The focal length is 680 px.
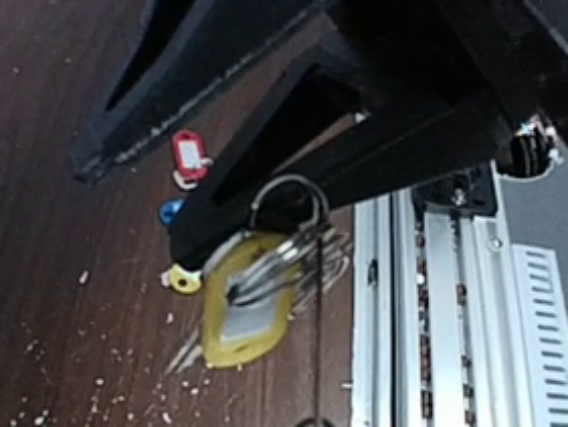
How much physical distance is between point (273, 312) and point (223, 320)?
11 millimetres

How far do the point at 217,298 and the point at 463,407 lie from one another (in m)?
0.322

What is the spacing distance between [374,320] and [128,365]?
165 mm

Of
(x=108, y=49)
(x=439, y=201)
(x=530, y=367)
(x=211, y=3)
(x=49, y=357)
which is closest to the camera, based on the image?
(x=211, y=3)

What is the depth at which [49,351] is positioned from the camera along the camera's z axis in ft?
1.311

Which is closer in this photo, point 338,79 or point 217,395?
point 338,79

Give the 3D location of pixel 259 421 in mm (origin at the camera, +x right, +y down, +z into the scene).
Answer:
(-15, 125, 395)

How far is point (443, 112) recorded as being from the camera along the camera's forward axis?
0.137 metres

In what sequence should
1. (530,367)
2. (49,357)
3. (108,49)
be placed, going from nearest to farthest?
(49,357)
(530,367)
(108,49)

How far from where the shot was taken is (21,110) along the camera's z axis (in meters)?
0.521

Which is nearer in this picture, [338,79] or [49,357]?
[338,79]

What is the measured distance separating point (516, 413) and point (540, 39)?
387 millimetres

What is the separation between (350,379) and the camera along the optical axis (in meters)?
0.423

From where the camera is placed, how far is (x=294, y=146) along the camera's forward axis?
0.171m

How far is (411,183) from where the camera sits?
0.146 meters

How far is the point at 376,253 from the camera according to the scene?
1.606 ft

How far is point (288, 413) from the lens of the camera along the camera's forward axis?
0.401 meters

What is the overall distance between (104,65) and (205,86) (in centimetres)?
47.8

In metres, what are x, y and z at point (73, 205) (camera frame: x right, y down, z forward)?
(-0.151, -0.005, 0.473)

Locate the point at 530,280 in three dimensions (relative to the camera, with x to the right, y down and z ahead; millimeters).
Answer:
(187, 52, 492)

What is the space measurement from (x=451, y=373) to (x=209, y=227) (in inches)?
12.69

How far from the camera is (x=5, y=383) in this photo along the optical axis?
38.1cm
